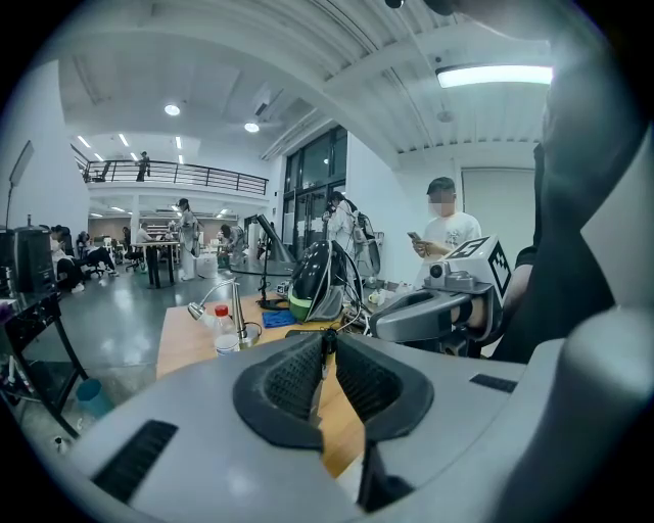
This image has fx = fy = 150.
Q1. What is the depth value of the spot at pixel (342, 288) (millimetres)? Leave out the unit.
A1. 692

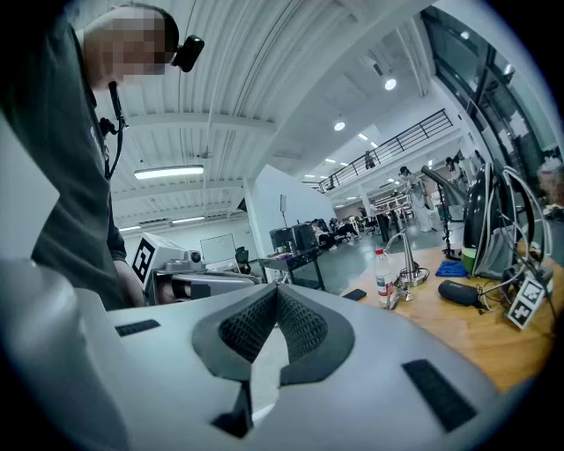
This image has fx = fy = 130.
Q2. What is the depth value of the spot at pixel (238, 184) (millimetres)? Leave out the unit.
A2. 3332

